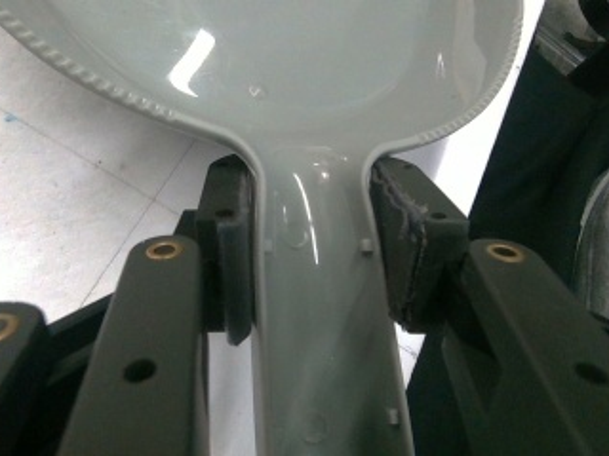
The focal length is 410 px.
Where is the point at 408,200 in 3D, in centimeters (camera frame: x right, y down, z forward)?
(2.2, -0.6, 8.9)

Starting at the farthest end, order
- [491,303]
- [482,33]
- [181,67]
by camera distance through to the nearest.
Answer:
[482,33]
[181,67]
[491,303]

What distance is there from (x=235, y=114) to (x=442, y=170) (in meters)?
0.093

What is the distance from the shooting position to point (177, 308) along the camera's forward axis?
0.206ft

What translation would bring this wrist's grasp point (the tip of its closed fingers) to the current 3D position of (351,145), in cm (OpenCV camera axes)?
(1.3, -1.8, 0.5)

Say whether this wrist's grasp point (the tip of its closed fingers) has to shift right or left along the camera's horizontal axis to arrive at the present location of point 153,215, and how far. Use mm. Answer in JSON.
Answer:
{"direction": "left", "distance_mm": 48}

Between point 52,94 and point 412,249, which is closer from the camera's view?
point 412,249

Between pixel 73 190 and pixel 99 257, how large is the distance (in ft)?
0.075

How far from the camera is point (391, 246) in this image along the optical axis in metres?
0.093

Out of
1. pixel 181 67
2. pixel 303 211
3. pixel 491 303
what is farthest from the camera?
pixel 181 67

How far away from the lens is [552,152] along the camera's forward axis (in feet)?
1.056

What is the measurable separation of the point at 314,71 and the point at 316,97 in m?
0.011

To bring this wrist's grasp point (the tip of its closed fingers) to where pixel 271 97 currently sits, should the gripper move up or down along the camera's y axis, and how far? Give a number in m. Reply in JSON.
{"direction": "up", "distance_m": 0.038}

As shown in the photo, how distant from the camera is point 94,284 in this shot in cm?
12.0

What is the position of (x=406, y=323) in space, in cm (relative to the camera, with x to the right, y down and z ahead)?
(2.1, 2.0, 8.9)

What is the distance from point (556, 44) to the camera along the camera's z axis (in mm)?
1106

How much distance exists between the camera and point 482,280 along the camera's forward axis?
0.073 metres

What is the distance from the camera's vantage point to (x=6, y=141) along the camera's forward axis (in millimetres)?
122

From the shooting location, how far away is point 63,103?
130 millimetres

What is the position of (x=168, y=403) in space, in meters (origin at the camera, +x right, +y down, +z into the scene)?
(-0.016, 0.021, 0.048)

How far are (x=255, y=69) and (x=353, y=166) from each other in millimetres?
54

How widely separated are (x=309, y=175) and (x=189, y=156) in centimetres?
5.6

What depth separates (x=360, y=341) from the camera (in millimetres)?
88

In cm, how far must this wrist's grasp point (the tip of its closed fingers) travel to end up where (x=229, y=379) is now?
5.9

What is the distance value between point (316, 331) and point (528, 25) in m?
0.210

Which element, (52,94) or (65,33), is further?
(52,94)

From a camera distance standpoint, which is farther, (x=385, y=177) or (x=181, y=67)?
(x=181, y=67)
